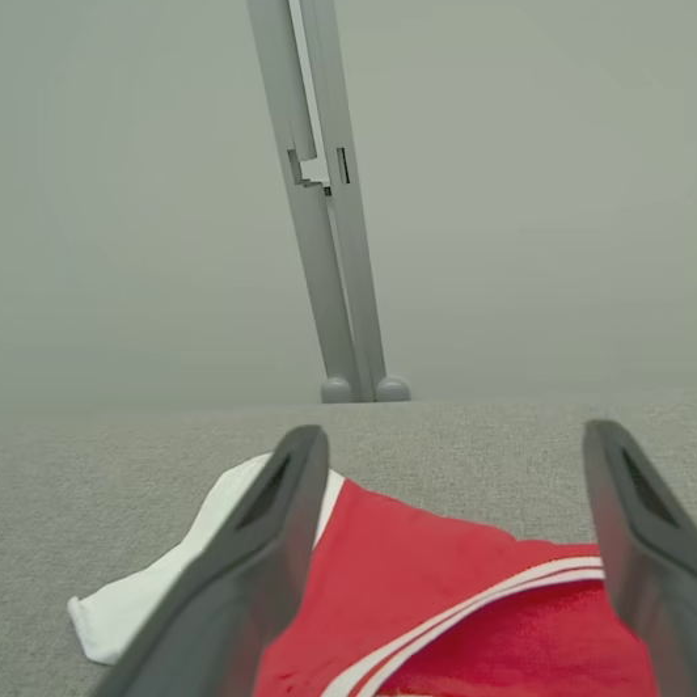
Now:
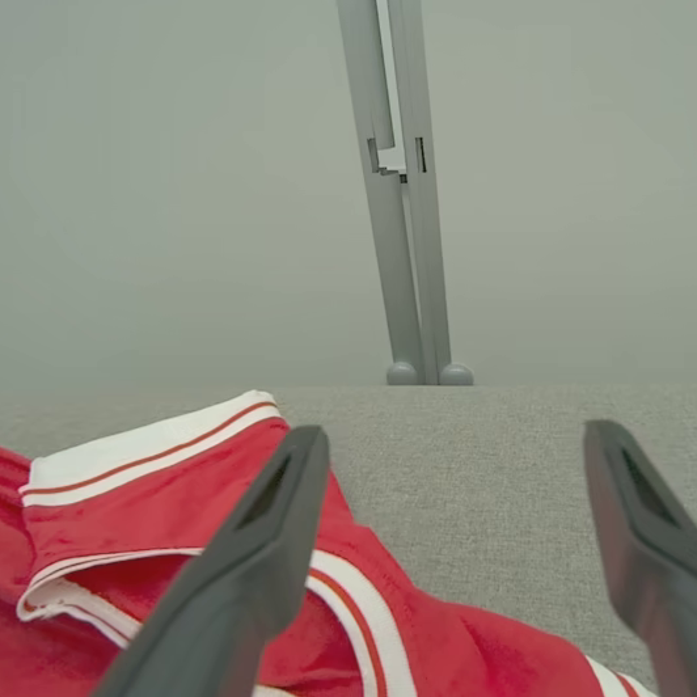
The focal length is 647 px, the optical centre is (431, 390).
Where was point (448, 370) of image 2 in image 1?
[384, 384]
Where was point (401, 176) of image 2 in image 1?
[325, 188]
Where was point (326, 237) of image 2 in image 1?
[251, 253]
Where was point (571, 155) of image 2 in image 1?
[495, 164]
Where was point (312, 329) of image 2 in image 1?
[241, 347]
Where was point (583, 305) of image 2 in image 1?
[515, 315]
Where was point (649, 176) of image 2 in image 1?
[573, 184]
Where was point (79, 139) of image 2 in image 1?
out of view
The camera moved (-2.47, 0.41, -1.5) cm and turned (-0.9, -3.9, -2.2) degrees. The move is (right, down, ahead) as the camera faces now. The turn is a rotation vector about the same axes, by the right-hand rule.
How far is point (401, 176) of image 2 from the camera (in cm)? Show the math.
Match in image 1: (325, 188)
Lens distortion: small
Corrected for the turn = (325, 188) rotated by (0.9, 3.9, 2.2) degrees = (377, 175)
Disparity in x = 377 - 401 = -24 px
Pixels from centre = 377 - 431 = -54 px
Depth = (focal length * move right - pixels from centre * move ahead) / disparity = (647 * (-2.47) - (-54) * (-1.5)) / (-24) = (-1598.09 - 81) / (-24) = -1679.09 / (-24) = 70.0 cm
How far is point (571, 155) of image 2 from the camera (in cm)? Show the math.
Match in image 1: (495, 164)
Lens distortion: small
Corrected for the turn = (495, 164) rotated by (0.9, 3.9, 2.2) degrees = (549, 154)
Disparity in x = 549 - 571 = -22 px
Pixels from centre = 549 - 431 = 118 px
Depth = (focal length * move right - pixels from centre * move ahead) / disparity = (647 * (-2.47) - 118 * (-1.5)) / (-22) = (-1598.09 - (-177)) / (-22) = -1421.09 / (-22) = 64.6 cm
